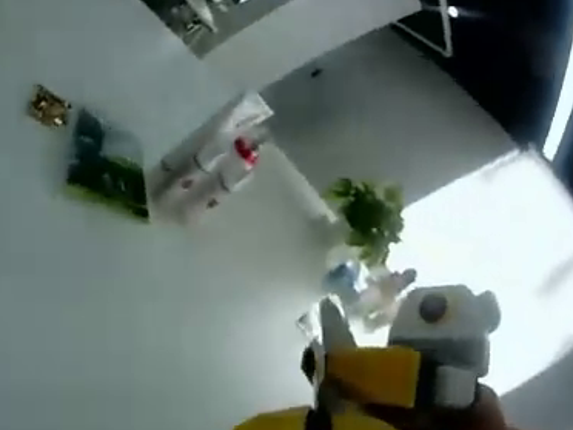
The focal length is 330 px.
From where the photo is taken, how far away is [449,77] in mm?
2896

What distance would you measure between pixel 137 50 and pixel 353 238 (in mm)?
948

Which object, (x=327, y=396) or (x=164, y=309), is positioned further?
(x=164, y=309)

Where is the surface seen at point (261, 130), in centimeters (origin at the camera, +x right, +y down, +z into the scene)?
(-3.6, -11.7, 43.8)

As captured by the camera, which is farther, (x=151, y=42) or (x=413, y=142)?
(x=413, y=142)

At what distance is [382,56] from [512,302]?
9.448 ft

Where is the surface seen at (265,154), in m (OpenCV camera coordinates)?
(-0.079, -0.223, 1.195)

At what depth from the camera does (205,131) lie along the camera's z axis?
39.6 cm

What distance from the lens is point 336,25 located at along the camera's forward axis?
2599mm

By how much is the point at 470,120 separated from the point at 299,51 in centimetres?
171.8

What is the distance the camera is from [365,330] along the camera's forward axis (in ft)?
3.61

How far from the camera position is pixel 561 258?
6.381 ft

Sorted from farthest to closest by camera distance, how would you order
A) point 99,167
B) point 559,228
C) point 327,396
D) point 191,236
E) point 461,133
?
point 461,133
point 559,228
point 191,236
point 99,167
point 327,396

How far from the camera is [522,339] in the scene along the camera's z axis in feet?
6.15

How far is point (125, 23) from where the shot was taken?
24.32 inches

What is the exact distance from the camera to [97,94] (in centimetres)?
40.0

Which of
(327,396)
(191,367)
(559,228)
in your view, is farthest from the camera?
(559,228)

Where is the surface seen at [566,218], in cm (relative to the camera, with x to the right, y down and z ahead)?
(234.9, -7.2, 202.1)

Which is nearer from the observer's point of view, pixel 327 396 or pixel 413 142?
pixel 327 396

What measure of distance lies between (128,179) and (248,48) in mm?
2655

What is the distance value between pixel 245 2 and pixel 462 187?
8.615ft

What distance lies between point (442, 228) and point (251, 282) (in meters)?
2.33

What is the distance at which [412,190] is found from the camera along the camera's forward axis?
266.2cm
